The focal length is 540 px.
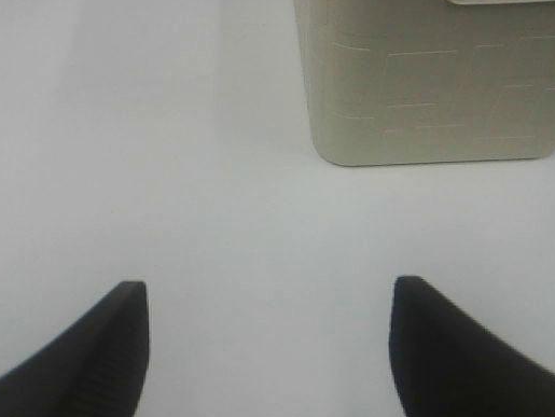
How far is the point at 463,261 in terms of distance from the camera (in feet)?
1.323

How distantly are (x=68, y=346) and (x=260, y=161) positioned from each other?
378 millimetres

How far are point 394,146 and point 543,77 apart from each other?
0.113m

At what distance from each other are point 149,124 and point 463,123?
0.886ft

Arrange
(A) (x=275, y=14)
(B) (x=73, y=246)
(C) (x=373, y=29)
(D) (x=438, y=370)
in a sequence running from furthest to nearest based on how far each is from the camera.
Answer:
(A) (x=275, y=14), (B) (x=73, y=246), (C) (x=373, y=29), (D) (x=438, y=370)

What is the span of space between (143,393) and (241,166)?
0.195m

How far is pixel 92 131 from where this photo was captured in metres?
0.482

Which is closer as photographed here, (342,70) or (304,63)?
(342,70)

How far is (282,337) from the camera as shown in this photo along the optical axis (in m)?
0.369

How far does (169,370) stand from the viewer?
35.7cm

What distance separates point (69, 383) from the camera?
78mm

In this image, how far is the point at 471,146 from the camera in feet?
1.429

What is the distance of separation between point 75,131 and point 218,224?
0.169 metres

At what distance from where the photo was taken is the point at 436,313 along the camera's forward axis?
0.331ft

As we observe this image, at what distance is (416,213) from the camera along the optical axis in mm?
428

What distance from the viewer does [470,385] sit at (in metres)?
0.085

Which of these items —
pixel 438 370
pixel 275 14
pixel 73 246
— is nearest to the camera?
pixel 438 370

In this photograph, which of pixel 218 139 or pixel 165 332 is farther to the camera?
pixel 218 139

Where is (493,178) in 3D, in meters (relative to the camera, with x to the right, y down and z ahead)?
(0.177, -0.025, 0.448)

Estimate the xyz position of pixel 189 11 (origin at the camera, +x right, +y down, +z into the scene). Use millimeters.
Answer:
(-99, -222, 596)

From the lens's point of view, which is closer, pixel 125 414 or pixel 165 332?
pixel 125 414

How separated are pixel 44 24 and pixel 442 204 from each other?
0.458 m

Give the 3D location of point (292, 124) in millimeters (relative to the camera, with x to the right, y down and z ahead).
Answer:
(14, -77, 487)
